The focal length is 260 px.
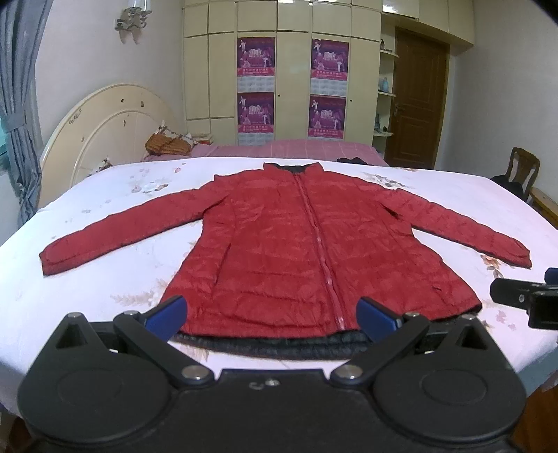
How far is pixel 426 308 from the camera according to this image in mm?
321

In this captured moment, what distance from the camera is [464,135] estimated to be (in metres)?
2.46

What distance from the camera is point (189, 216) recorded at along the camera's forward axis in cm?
53.5

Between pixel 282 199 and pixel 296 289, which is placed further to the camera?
pixel 282 199

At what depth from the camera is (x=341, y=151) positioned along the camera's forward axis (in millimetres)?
1954

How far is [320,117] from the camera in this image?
8.195 ft

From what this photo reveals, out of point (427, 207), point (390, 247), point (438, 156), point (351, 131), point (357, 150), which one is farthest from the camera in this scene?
point (438, 156)

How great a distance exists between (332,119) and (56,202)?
8.420 ft

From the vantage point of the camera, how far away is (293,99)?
2.40 meters

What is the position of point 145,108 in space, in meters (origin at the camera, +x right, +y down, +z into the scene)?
(-0.976, -0.978, 1.632)

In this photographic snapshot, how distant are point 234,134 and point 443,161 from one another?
2878mm

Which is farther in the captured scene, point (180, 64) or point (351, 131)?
point (351, 131)

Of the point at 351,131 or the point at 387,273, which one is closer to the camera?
the point at 387,273

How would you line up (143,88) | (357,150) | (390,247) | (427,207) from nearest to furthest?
(390,247) → (427,207) → (143,88) → (357,150)

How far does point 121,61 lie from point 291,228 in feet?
5.82

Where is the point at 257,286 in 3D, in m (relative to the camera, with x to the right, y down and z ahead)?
(-0.023, 0.070, 0.359)

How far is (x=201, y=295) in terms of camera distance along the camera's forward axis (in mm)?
349

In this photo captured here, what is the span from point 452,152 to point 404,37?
166.4 centimetres

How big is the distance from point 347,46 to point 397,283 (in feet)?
8.72

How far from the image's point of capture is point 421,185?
30.33 inches

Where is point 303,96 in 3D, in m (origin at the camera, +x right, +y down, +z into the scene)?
(0.309, -1.440, 2.385)

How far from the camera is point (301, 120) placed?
8.297 feet

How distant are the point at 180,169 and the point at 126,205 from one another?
0.26 meters
